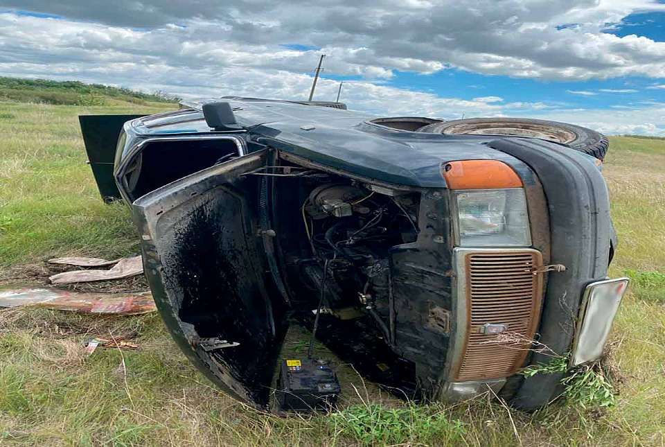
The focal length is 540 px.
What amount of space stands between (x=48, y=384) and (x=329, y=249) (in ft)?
5.55

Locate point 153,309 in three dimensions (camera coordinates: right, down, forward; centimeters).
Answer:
(-127, 61, 380)

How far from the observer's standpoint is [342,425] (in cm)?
256

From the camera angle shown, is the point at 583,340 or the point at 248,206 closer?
the point at 583,340

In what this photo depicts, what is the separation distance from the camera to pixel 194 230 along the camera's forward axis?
2.61 metres

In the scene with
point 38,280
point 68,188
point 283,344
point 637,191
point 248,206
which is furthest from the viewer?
point 637,191

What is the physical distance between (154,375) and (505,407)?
6.27 ft

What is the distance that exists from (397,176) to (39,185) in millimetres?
7058

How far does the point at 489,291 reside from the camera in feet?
7.23

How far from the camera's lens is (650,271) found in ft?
17.7

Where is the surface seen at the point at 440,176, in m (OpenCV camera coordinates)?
(0.43, -0.19, 2.15)

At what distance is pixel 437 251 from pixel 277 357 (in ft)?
4.32

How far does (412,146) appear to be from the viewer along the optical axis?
98.8 inches

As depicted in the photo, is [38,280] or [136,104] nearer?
[38,280]

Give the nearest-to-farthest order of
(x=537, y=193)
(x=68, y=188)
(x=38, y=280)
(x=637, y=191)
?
1. (x=537, y=193)
2. (x=38, y=280)
3. (x=68, y=188)
4. (x=637, y=191)

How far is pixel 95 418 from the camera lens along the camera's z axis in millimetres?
2602

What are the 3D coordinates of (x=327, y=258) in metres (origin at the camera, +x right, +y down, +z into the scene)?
(-0.03, 0.20, 3.07)

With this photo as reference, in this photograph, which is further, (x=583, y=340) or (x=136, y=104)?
(x=136, y=104)

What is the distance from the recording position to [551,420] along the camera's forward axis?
8.59 ft

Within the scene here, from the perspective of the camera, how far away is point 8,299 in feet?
12.9

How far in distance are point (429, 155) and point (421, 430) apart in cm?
126

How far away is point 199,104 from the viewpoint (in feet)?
17.8

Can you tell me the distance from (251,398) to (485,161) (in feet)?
5.13
